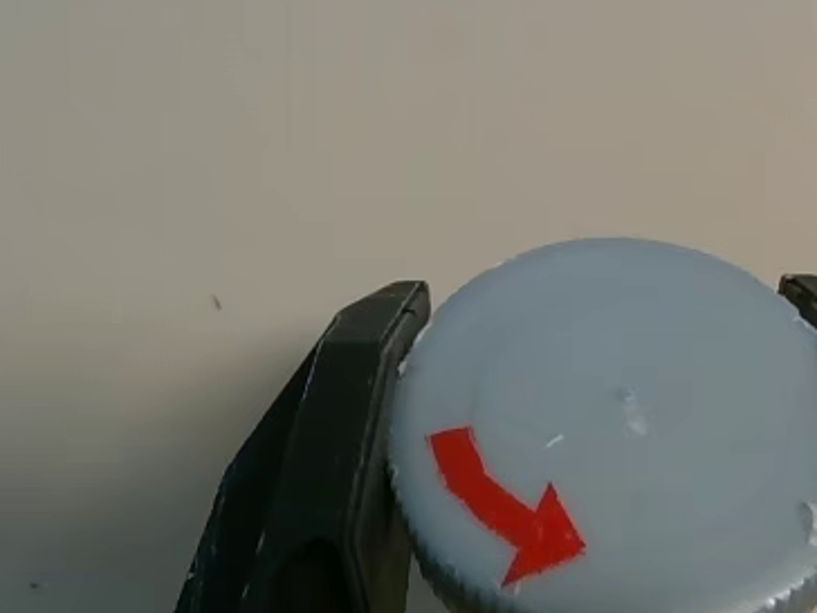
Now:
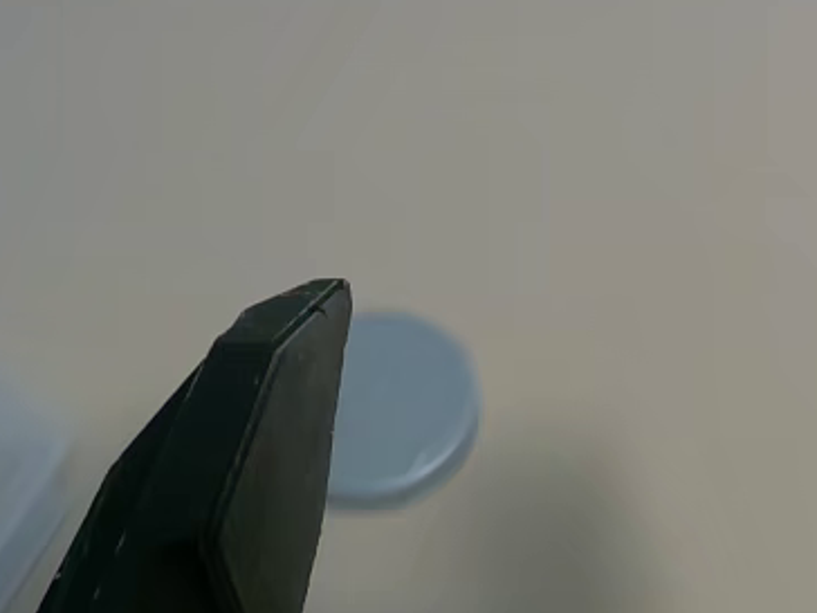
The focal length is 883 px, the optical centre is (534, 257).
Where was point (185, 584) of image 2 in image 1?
on the gripper
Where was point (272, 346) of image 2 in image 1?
on the gripper
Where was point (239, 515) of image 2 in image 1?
on the gripper
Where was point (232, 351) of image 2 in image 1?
on the gripper
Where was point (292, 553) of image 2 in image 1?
on the gripper
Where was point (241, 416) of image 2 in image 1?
on the gripper
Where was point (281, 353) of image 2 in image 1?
on the gripper
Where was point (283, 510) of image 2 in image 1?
on the gripper
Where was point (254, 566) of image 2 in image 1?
on the gripper
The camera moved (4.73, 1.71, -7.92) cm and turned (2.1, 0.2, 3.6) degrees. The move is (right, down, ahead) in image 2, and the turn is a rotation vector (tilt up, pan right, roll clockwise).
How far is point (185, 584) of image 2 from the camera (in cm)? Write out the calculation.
In image 1: it moves with the camera, so can't triangulate
Estimated depth ≈ 8.2 cm
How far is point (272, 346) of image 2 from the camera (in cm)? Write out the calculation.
In image 1: it moves with the camera, so can't triangulate
Estimated depth ≈ 10.3 cm
